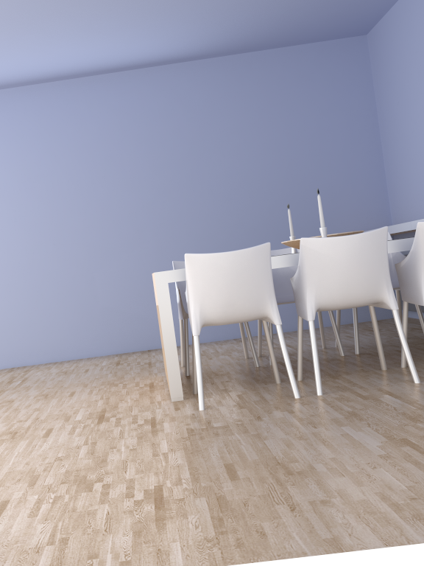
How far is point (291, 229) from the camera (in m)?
4.401
